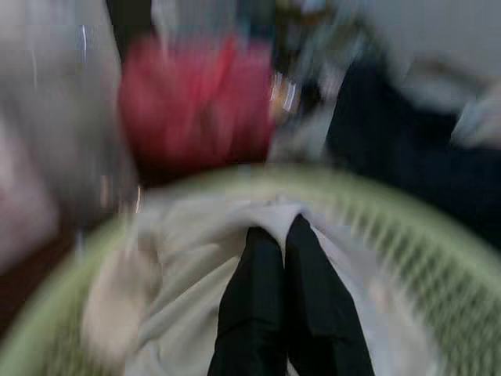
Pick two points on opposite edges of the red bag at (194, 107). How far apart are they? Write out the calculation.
Physical span ≈ 15.1 cm
Endpoints: (119, 105), (268, 109)
Span in the image = sqrt((268 - 119)^2 + (109 - 105)^2) = 149 px
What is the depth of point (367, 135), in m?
0.254
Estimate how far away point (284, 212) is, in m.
0.098
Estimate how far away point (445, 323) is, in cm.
19.8
